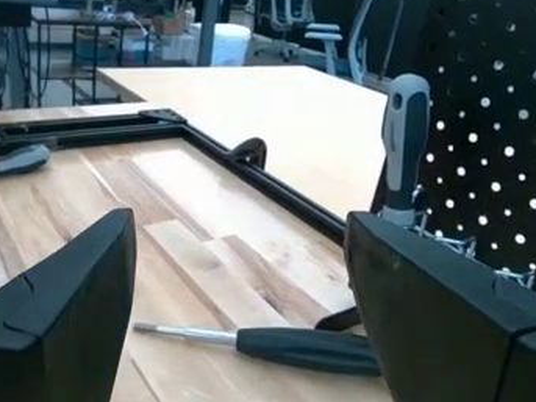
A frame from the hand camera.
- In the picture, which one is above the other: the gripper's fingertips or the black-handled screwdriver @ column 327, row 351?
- the gripper's fingertips
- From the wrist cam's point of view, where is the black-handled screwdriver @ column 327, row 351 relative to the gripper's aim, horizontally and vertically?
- right: 0.084 m / down: 0.214 m
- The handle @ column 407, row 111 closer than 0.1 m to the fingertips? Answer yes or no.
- no
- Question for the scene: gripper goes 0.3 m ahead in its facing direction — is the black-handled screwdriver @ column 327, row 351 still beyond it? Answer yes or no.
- no
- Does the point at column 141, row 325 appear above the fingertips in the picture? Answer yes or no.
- no
